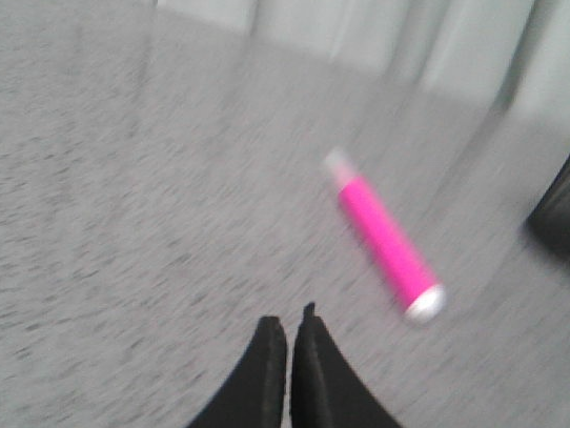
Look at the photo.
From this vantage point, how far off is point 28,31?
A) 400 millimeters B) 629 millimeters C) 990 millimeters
A) 400 millimeters

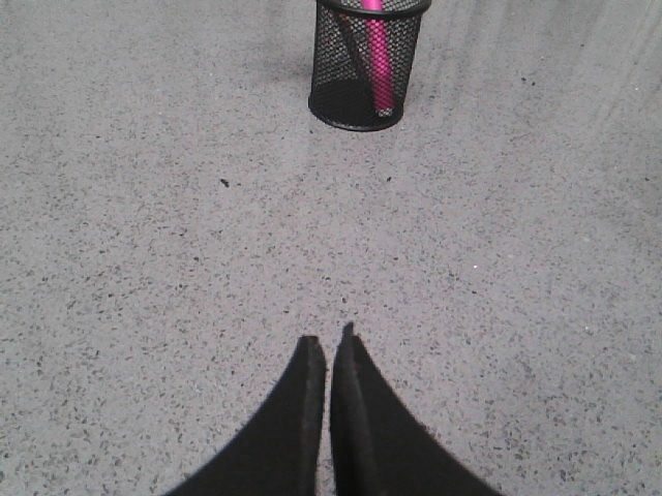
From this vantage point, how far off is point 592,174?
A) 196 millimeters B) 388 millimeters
B) 388 millimeters

